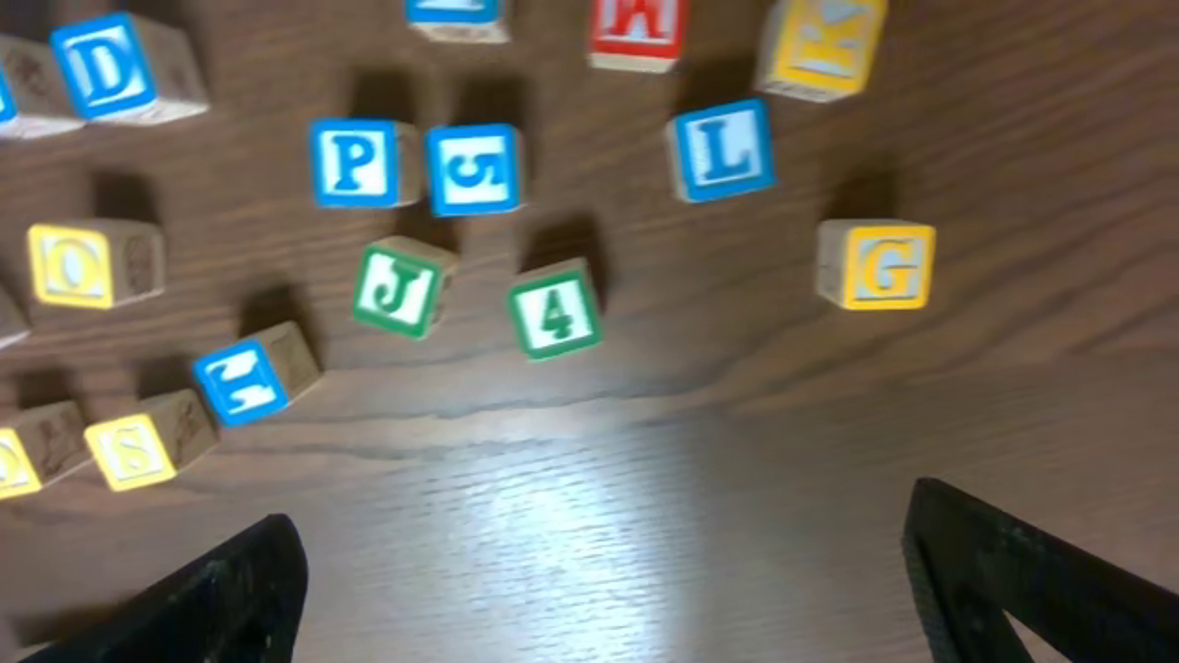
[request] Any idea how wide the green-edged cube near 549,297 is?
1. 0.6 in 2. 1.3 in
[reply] 2. 1.3 in
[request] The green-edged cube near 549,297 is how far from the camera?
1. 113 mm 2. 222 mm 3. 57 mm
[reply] 2. 222 mm
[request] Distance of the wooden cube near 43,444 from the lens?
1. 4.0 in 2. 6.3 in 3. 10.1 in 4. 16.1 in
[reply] 3. 10.1 in
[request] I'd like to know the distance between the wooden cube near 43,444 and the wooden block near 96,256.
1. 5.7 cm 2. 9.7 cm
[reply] 2. 9.7 cm
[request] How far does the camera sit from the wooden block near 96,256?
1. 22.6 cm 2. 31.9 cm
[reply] 1. 22.6 cm
